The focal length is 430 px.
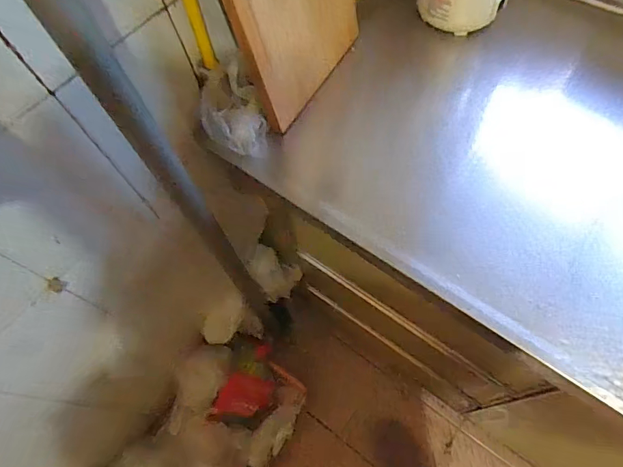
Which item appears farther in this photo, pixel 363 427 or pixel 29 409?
pixel 363 427

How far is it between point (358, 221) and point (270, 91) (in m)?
0.403

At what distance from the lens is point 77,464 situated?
0.832 m

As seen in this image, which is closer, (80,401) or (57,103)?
(57,103)

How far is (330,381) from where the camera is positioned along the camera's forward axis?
1160 mm

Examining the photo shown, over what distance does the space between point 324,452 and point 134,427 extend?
49.7 cm

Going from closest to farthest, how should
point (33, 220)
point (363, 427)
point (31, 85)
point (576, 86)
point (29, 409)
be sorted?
point (31, 85)
point (33, 220)
point (29, 409)
point (576, 86)
point (363, 427)

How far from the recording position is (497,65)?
2.490 ft

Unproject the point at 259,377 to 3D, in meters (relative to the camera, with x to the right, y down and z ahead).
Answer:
(-0.115, 0.325, 0.975)

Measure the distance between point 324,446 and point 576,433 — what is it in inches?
23.89

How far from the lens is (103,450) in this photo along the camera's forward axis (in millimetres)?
857

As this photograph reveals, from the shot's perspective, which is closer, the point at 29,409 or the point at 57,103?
the point at 57,103

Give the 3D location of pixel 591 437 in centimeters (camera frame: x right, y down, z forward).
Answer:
(62.9, 45.9, 92.9)

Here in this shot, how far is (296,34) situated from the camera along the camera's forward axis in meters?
0.523

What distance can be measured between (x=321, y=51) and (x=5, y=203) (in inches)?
16.20

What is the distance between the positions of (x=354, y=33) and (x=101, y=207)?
0.427 m

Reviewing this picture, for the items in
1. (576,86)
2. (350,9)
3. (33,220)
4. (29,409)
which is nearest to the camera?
(33,220)

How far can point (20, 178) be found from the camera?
0.445m

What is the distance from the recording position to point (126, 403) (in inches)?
33.88

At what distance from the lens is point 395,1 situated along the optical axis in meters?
0.689

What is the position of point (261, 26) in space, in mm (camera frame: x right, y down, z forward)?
(-53, -223, 464)

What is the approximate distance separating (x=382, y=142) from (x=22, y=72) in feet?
1.899

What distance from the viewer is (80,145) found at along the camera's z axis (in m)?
0.476
